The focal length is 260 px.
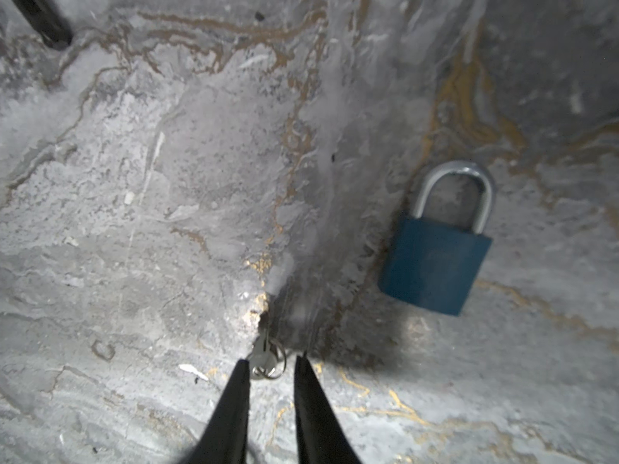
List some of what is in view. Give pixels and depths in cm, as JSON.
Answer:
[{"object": "shackle", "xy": [455, 167], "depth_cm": 7.9}, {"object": "key", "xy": [263, 354], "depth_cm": 10.7}]

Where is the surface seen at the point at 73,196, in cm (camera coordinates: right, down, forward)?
(-10.7, -1.5, 10.3)

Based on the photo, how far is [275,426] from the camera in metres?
0.116

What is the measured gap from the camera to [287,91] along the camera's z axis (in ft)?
0.280

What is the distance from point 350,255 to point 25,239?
15.7 cm

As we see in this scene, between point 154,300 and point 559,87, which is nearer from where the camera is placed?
point 559,87

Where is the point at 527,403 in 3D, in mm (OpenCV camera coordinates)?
(72, 54, 100)

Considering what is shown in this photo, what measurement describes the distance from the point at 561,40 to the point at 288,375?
13.1 centimetres

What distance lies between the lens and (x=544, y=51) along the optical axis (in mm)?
78

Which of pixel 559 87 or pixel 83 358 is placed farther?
pixel 83 358

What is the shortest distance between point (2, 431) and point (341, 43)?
28.4cm

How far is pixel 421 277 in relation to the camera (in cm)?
8.3

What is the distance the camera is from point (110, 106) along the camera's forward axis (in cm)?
9.2

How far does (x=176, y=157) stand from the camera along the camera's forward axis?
0.309 feet

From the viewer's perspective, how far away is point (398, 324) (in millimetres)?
99

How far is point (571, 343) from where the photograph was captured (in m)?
0.094

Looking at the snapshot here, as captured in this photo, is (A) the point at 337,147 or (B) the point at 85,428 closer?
(A) the point at 337,147

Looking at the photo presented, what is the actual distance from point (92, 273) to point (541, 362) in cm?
17.9
